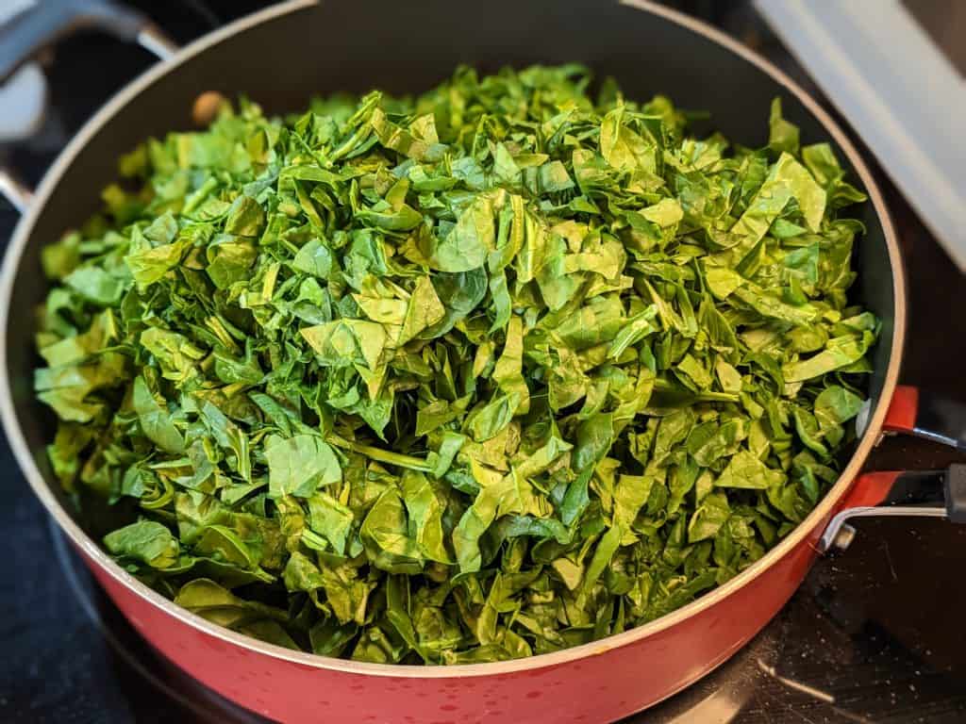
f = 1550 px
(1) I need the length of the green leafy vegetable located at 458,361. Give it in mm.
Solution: 265 millimetres.
